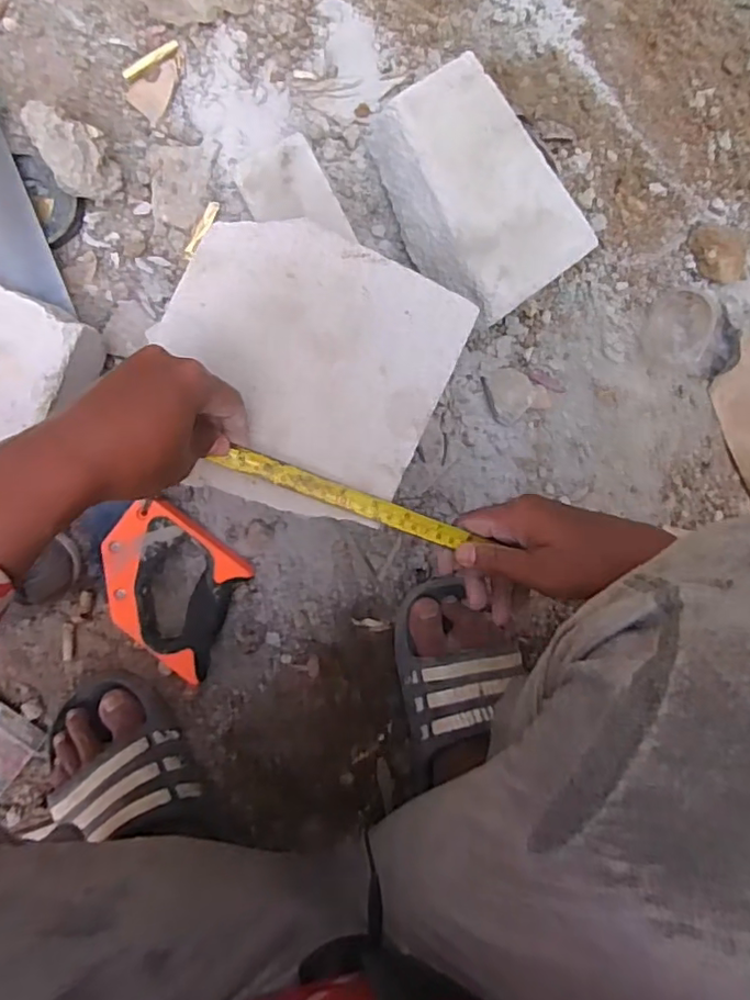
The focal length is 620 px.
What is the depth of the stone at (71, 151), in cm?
53.5
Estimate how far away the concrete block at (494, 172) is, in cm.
56.0
